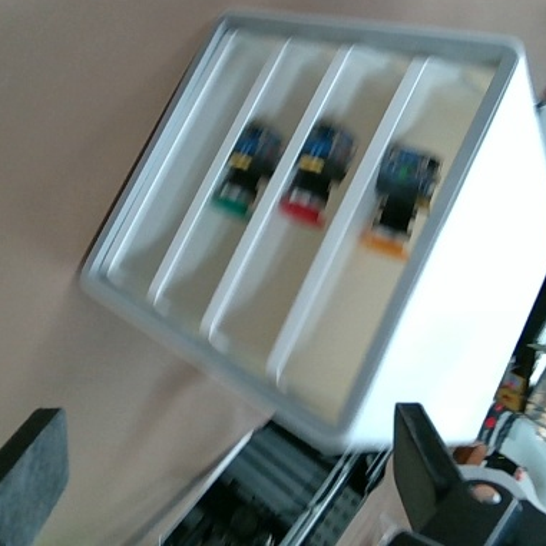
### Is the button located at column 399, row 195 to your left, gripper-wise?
No.

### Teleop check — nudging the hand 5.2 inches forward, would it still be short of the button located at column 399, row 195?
Yes.

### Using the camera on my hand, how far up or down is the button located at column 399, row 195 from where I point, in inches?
Up: 2.0 inches.

